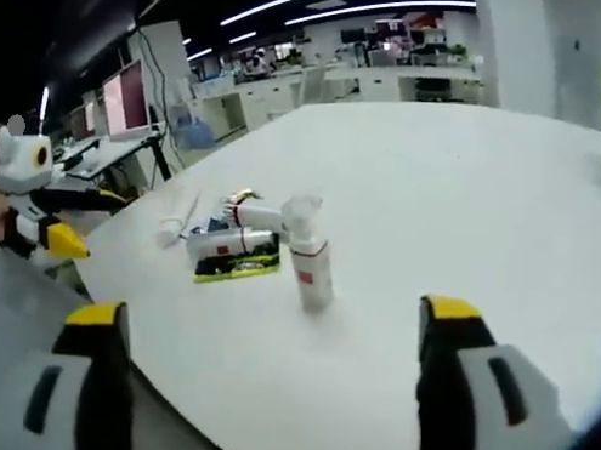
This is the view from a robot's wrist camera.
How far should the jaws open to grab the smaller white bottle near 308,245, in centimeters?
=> Roughly 3.1 centimeters.
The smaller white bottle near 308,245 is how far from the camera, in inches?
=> Its depth is about 7.9 inches.
